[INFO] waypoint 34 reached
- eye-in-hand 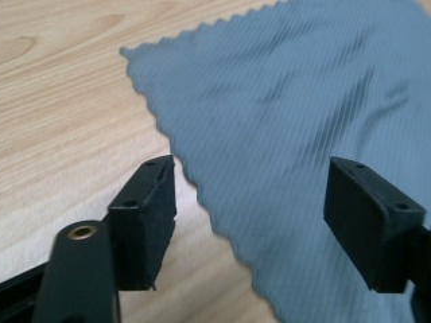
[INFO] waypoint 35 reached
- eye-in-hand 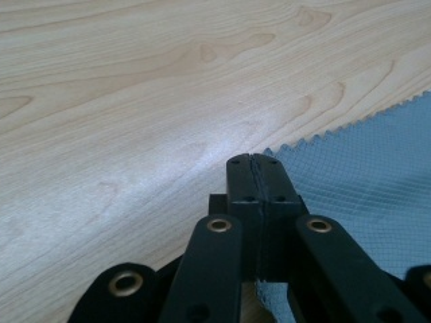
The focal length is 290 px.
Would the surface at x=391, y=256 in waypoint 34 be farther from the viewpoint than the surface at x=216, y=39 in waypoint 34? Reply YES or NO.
NO
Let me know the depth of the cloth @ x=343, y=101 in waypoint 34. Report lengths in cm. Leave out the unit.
16.6
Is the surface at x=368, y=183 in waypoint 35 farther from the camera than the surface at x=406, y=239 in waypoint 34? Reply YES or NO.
YES
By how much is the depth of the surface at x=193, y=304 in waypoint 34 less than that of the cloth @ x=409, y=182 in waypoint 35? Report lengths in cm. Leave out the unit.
7.2
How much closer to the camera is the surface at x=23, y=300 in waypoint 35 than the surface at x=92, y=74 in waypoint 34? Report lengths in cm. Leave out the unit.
3.8
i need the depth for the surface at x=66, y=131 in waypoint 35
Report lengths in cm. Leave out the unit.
14.8
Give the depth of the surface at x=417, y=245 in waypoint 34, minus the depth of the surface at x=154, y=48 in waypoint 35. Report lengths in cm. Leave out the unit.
-12.0
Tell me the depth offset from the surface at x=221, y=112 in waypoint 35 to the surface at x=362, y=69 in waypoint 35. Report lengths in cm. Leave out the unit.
4.6
